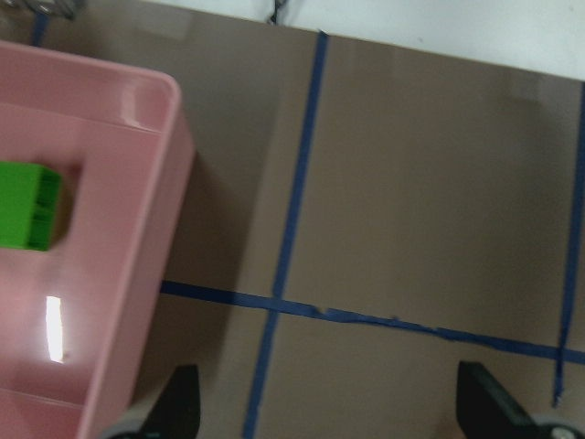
Q1. Find: distance between gripper tips and the green block at x=29, y=187.
A1. Approximately 26.7 centimeters.

